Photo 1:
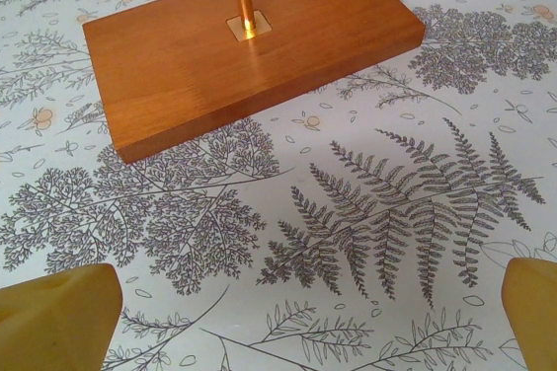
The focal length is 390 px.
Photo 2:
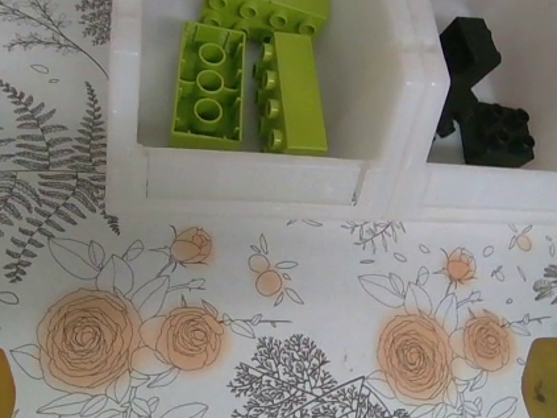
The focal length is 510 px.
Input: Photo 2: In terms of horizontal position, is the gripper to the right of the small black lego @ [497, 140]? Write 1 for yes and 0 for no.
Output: 0
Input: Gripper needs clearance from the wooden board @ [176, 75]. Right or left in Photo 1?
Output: right
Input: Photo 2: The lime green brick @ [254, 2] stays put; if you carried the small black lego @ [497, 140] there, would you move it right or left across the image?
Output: left
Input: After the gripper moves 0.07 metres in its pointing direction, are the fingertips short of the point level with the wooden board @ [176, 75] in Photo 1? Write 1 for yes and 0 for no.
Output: 1
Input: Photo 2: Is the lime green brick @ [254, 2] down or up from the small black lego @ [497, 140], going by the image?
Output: up
